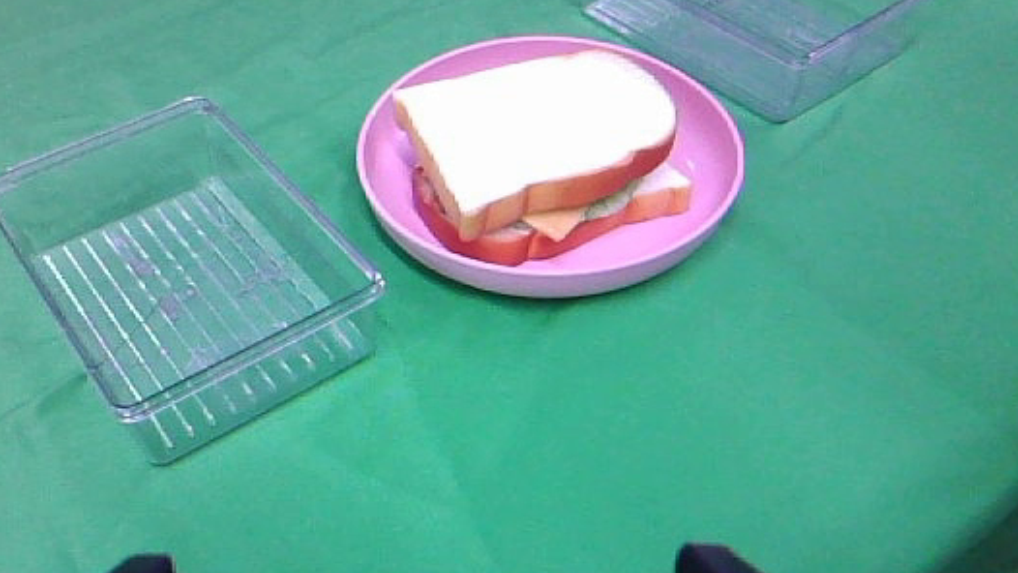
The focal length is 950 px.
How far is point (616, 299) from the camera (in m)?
0.490
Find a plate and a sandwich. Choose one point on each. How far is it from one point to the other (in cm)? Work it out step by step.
Plate: at (628, 254), depth ≈ 50.2 cm
Sandwich: at (542, 155), depth ≈ 48.7 cm
Offset across the image ≈ 6.7 cm
Depth offset = 50.2 − 48.7 = 1.5 cm
Distance = √(offset across the image² + depth offset²) = √(6.7² + 1.5²) = 6.9 cm
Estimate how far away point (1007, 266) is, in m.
0.497
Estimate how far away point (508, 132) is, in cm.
50.2
